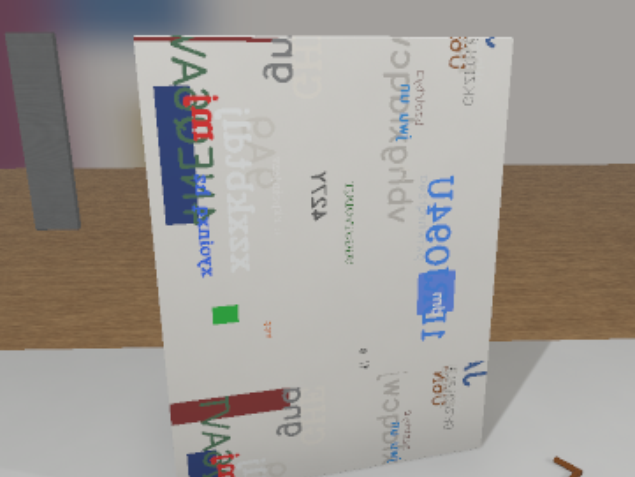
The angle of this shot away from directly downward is 71 degrees.
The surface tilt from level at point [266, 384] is 90 degrees.
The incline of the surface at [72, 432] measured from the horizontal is 0 degrees.
